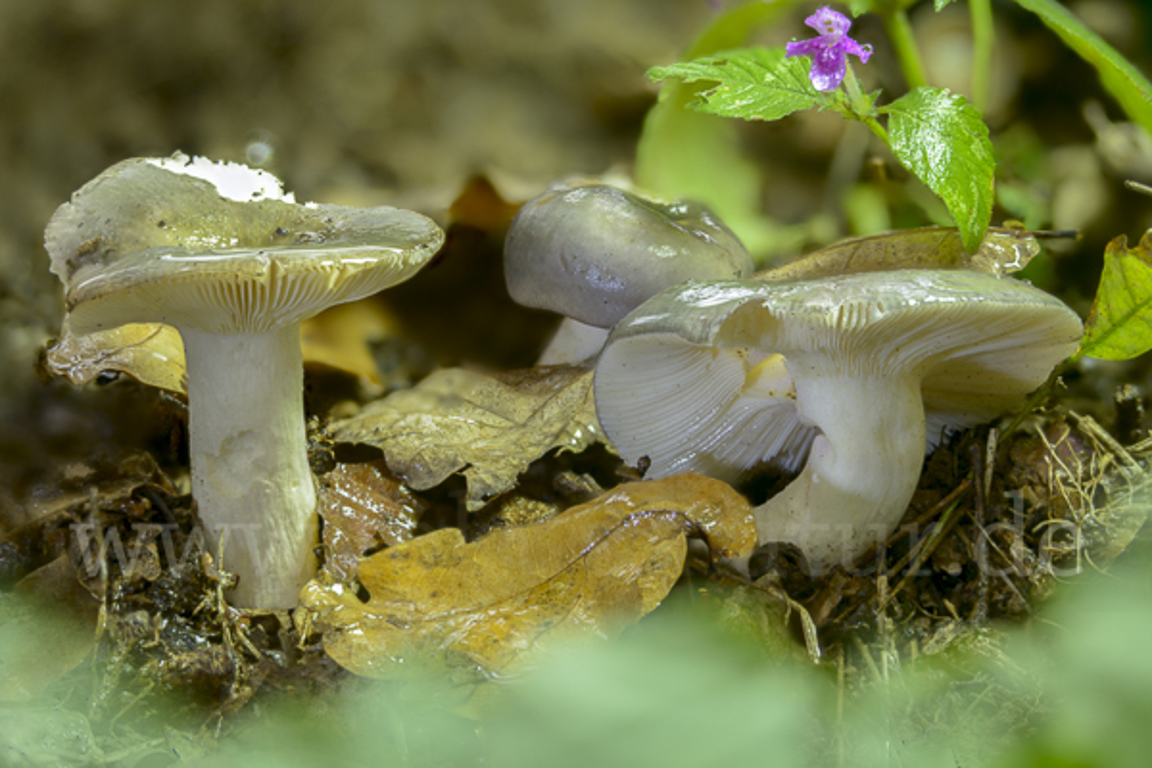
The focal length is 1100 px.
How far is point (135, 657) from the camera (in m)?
0.19
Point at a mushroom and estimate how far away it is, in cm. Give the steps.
Pixel: (826, 388)
Edge pixels: (600, 419), (1072, 350)
Apparent size = √((1072 − 600)² + (419 − 350)²) = 477 px
Real size ≈ 8.9 cm
Depth = focal length × real size ÷ apparent size = 1100 × 8.9 ÷ 477 = 20.5 cm
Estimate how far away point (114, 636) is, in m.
0.19
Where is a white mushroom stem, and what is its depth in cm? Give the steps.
Pixel: (252, 459)
Edge pixels: (235, 335), (273, 607)
Apparent size = √((273 − 235)² + (607 − 335)²) = 275 px
Real size ≈ 5.1 cm
Depth = focal length × real size ÷ apparent size = 1100 × 5.1 ÷ 275 = 20.4 cm
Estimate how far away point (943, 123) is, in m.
0.22
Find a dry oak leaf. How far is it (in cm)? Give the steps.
Pixel: (525, 582)
Edge pixels: (325, 644), (751, 513)
Apparent size = √((751 − 325)² + (644 − 513)²) = 446 px
Real size ≈ 7.8 cm
Depth = focal length × real size ÷ apparent size = 1100 × 7.8 ÷ 446 = 19.2 cm
